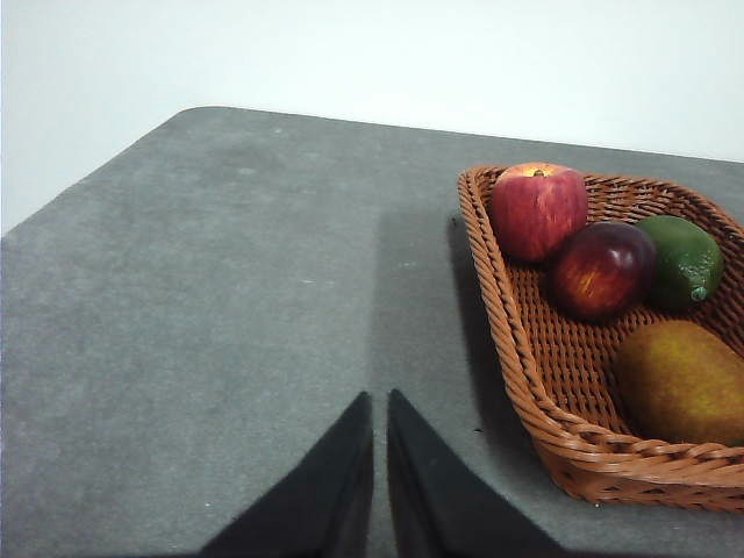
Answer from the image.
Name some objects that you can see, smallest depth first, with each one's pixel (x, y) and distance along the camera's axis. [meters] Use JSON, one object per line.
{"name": "brown mango", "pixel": [678, 381], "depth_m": 0.248}
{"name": "brown wicker basket", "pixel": [556, 369], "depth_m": 0.307}
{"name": "dark red apple", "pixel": [602, 270], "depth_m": 0.317}
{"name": "green avocado", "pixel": [689, 260], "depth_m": 0.337}
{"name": "red apple", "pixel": [533, 207], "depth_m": 0.363}

